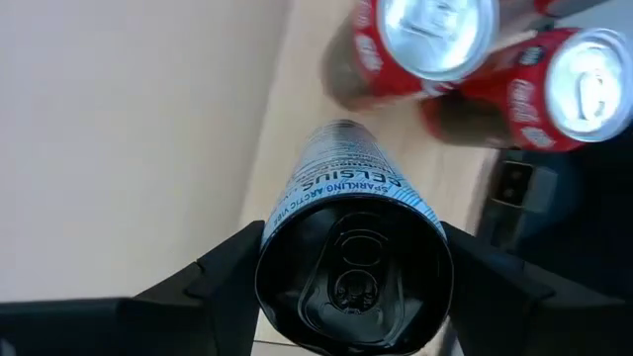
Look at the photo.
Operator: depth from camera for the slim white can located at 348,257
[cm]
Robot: 8.2 centimeters.
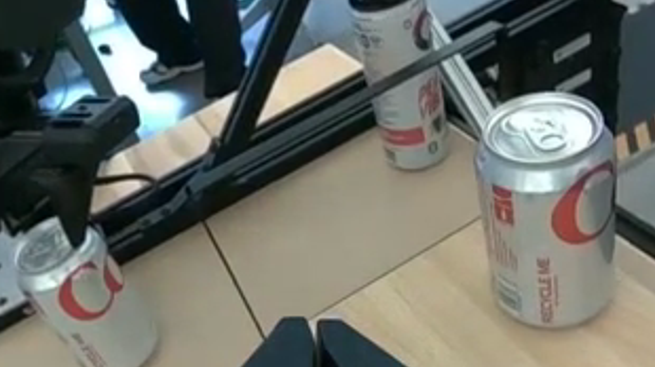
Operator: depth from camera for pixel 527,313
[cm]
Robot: 38.2 centimeters.
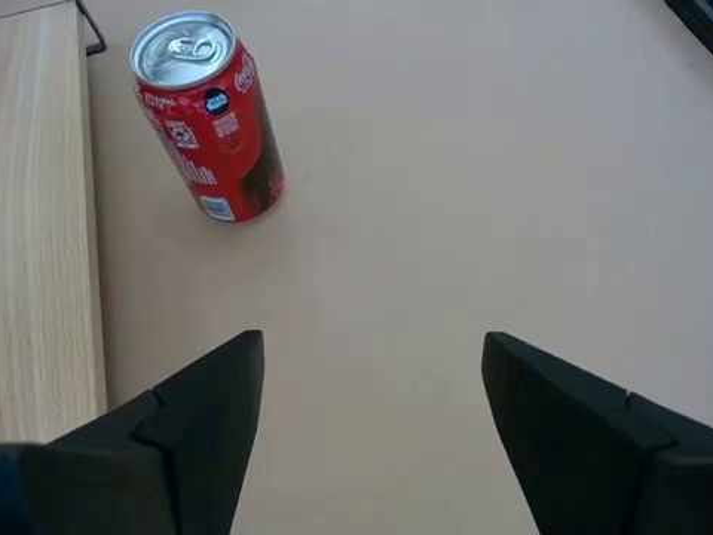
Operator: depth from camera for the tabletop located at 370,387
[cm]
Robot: 26.9 centimeters.
